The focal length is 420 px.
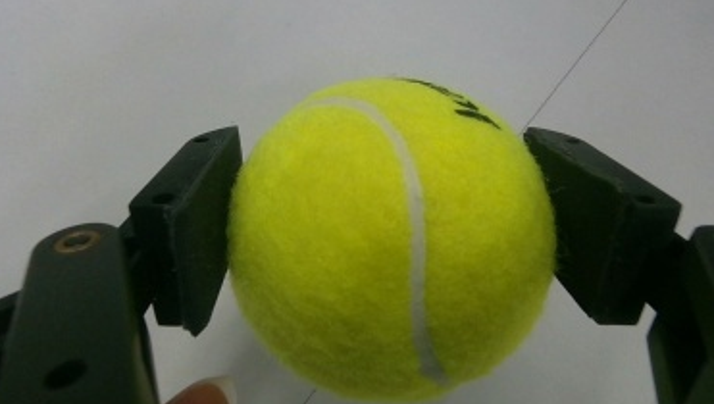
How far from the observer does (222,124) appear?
150 mm

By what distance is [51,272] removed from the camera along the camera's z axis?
0.065m

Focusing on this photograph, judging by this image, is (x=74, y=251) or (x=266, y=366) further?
(x=266, y=366)

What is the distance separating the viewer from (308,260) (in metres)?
0.075

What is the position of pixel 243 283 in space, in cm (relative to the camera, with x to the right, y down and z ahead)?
(-2.4, 1.7, 8.7)

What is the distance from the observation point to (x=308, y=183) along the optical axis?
0.077 metres

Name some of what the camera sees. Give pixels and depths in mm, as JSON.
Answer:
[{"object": "tennis ball", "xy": [393, 241], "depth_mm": 71}]

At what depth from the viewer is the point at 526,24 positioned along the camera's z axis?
179 mm

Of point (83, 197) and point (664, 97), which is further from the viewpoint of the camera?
point (664, 97)

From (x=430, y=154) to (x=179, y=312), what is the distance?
0.184ft

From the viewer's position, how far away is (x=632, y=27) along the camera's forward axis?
18.5cm

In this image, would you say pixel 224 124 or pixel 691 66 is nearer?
pixel 224 124

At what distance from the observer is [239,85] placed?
0.155 m

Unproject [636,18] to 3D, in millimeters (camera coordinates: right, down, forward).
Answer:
(127, -84, 187)

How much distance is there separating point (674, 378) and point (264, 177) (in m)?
0.079

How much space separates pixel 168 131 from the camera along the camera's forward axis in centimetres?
14.7

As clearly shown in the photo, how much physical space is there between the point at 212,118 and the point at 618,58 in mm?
172

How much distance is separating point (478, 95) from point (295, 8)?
0.082 metres
